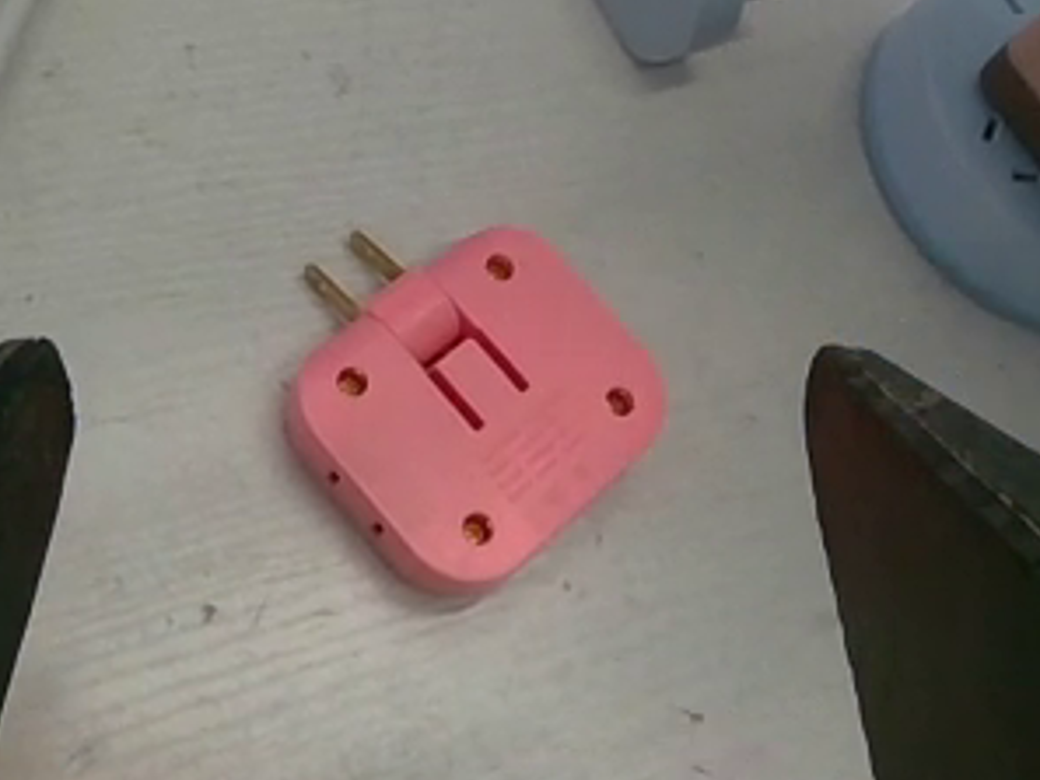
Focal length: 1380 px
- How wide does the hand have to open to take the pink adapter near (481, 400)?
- 6.7 centimetres
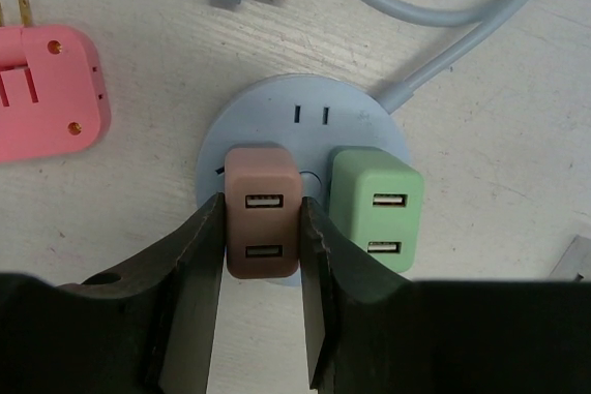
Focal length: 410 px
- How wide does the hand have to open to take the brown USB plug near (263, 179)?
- 2.3 centimetres
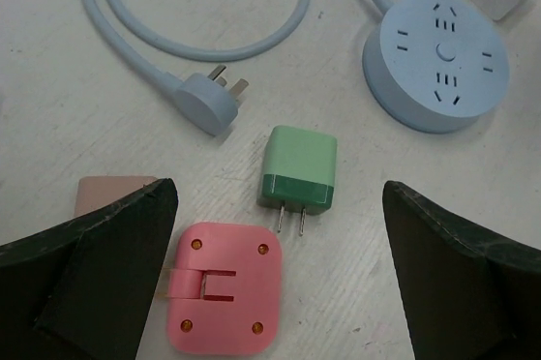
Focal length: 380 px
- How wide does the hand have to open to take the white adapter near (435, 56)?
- 9.5 centimetres
